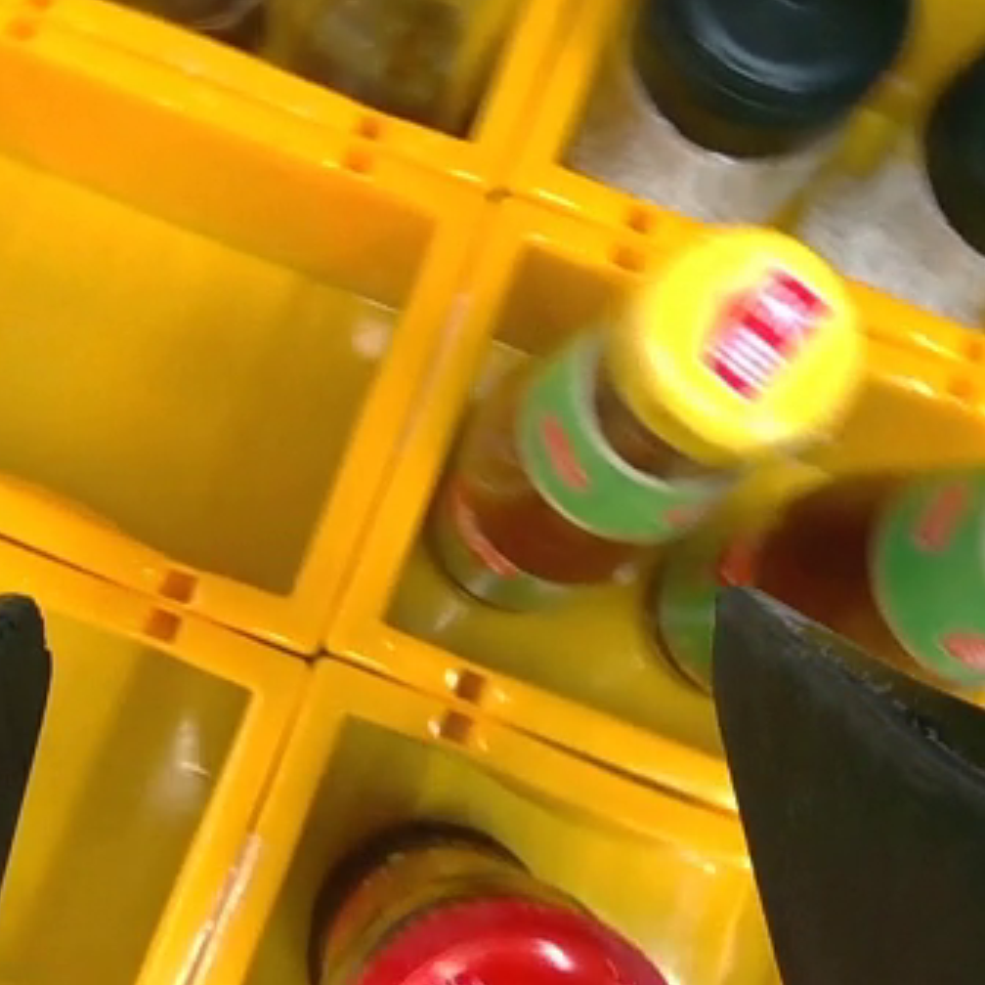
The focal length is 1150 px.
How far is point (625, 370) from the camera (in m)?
0.163
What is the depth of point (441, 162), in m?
0.281
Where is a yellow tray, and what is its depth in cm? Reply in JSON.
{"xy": [95, 306], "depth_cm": 34.7}
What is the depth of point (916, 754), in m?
0.091
